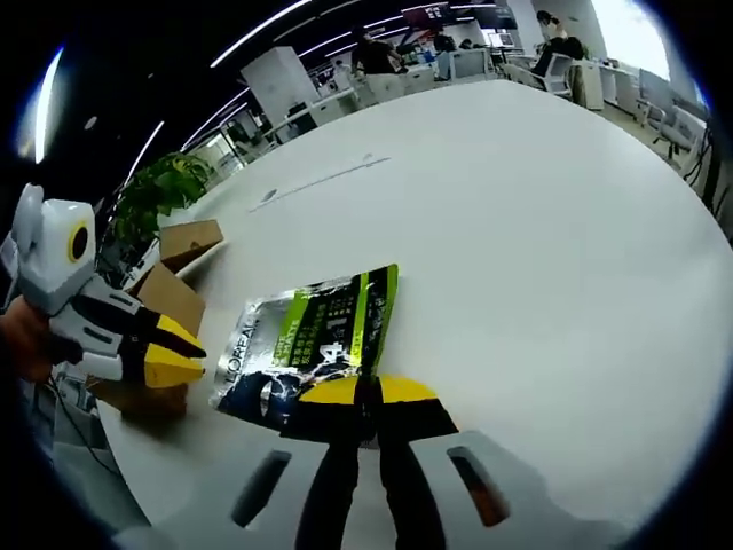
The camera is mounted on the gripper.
What's the distance to the brown cardboard shoe box at 172,298 from the camera position? Roughly is fine.
Approximately 212 millimetres.
Guess how far the white round table at 515,206 is from the lens. Roughly is fine.
It's about 173 millimetres away.
dist the brown cardboard shoe box at 172,298 to the white round table at 515,206? Roughly is fine.
They're about 366 millimetres apart.
Can you tell how far the surface at 388,374 is from the camera? Roughly is fine.
Its depth is about 130 millimetres.
What distance separates the surface at 521,346 from the camera? Roughly is fine.
Estimated at 108 millimetres.
